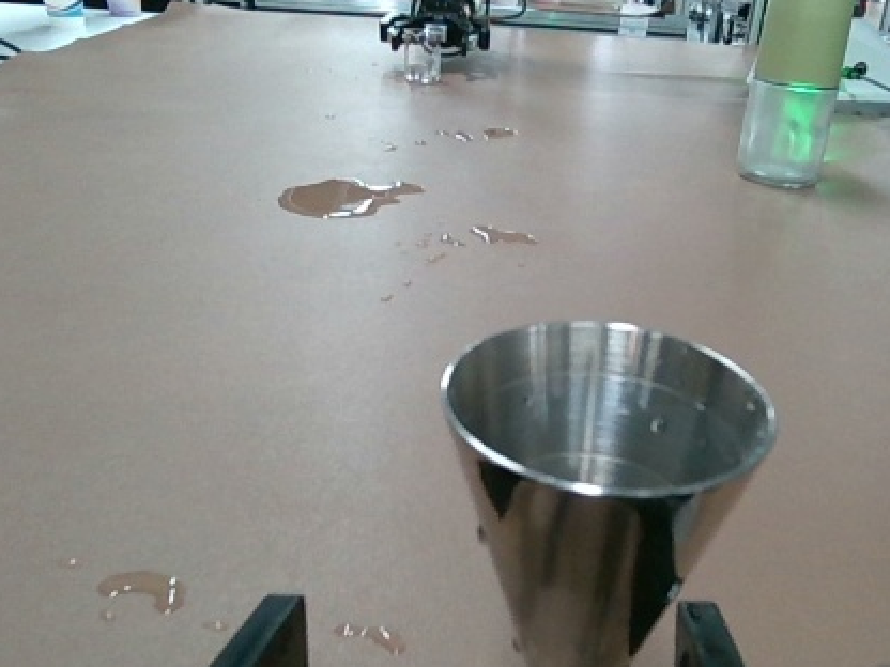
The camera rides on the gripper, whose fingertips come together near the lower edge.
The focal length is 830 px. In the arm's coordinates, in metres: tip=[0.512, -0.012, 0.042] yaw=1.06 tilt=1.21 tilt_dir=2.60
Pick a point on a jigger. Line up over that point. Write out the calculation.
Jigger: pixel (604, 467)
Where the gripper would land: (489, 657)
Error right in the picture ≈ 0.018 m
Error up in the picture ≈ -0.006 m (measured in the arm's xy plane; from this camera angle, the point appears above the landing spot)
Picture right, in the arm's axes = (cos(yaw), sin(yaw)) = (cos(1.06), sin(1.06)) = (0.489, 0.872)
Picture up, in the arm's axes = (-sin(yaw), cos(yaw)) = (-0.872, 0.489)
Move = error right × picture right + error up × picture up = 0.018 × (0.489, 0.872) + (-0.006) × (-0.872, 0.489) = (0.014, 0.013) m
New position = tip + move = (0.512, -0.012) + (0.014, 0.013) = (0.526, 0.001) m
Distance to move = √(0.014² + 0.013²) = 0.019 m
Lined up to begin with (within 0.02 m)? 0.019 < 0.02, so yes
